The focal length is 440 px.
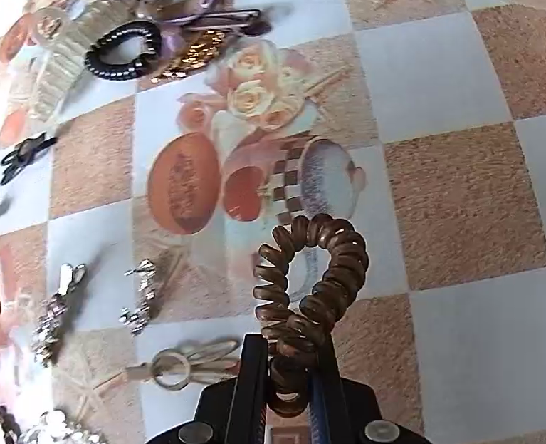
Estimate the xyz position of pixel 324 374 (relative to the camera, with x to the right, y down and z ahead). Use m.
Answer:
(0.012, 0.034, 0.093)

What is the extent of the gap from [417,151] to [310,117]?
0.173 feet

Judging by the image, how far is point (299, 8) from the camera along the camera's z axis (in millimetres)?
221

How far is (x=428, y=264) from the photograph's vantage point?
16.9 cm

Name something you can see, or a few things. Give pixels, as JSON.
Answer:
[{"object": "brown spiral hair tie", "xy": [307, 293]}]

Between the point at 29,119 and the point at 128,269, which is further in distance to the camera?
the point at 29,119

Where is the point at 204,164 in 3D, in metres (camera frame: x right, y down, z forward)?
(-0.034, -0.028, 0.212)

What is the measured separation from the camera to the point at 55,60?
241mm

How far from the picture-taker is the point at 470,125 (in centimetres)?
17.6

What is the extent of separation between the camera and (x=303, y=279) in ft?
0.601

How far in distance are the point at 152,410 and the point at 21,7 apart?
14.29 inches

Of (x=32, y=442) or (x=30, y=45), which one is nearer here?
(x=32, y=442)

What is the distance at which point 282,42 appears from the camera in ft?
0.716

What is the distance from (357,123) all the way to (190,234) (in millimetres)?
93

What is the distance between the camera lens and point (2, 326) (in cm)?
23.0

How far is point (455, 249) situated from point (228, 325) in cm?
10.2

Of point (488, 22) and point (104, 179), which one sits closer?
point (488, 22)

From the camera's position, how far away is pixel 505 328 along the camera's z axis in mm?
152
